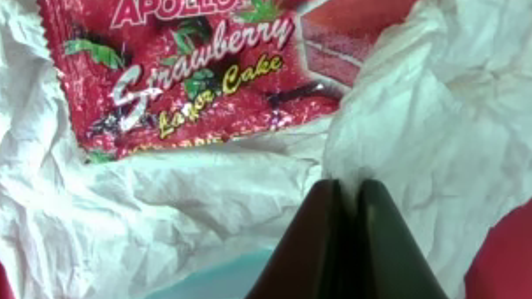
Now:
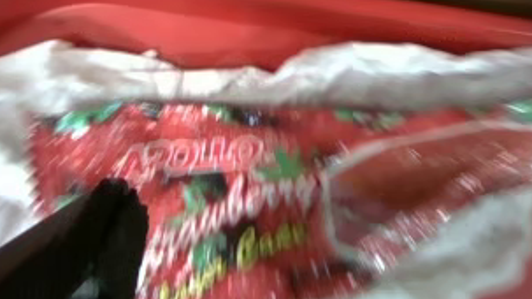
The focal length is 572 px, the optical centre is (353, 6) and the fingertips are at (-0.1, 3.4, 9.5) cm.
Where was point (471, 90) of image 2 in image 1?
out of view
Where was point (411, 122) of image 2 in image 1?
out of view
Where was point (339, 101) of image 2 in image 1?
out of view
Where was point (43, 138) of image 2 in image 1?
out of view
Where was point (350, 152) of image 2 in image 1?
out of view
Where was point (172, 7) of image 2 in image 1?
out of view
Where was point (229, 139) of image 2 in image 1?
out of view
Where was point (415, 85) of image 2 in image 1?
out of view
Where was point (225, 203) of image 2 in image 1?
[211, 44]
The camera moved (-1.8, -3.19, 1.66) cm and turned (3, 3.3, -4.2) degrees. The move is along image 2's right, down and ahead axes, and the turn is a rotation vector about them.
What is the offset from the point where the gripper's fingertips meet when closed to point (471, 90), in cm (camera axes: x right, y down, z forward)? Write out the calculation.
Match in image 1: out of view, so can't triangulate
Depth by eye ≈ 13.5 cm
Right of the camera = (x − centre x) × depth / focal length = (471 − 353) × 13.5 / 572 = 2.8 cm
Down from the camera = (y − centre y) × depth / focal length = (90 − 6) × 13.5 / 572 = 2.0 cm
Offset = (right, down, depth) − fingertips = (2.8, 2.0, 13.5) − (-0.1, 3.4, 9.5) = (2.9, -1.4, 4.0) cm
Is that point where the fingertips would close? no
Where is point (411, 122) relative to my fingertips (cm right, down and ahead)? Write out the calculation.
Match in image 1: out of view, so can't triangulate
Depth by eye ≈ 13.5 cm
Right of the camera = (x − centre x) × depth / focal length = (411 − 353) × 13.5 / 572 = 1.4 cm
Down from the camera = (y − centre y) × depth / focal length = (122 − 6) × 13.5 / 572 = 2.7 cm
Offset = (right, down, depth) − fingertips = (1.4, 2.7, 13.5) − (-0.1, 3.4, 9.5) = (1.5, -0.7, 4.0) cm
Is that point where the fingertips would close? no
